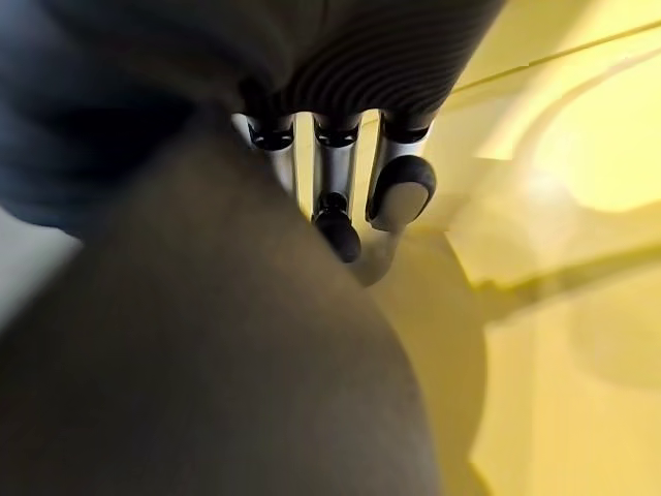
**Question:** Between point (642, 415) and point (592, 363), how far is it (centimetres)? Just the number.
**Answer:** 2.3

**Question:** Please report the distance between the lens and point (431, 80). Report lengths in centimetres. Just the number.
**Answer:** 7.8

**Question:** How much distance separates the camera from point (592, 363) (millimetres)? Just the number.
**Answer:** 124

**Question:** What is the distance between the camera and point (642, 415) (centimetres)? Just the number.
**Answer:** 10.5

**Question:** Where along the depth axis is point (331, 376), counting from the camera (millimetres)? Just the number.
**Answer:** 63

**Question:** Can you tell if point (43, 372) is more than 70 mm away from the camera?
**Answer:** no

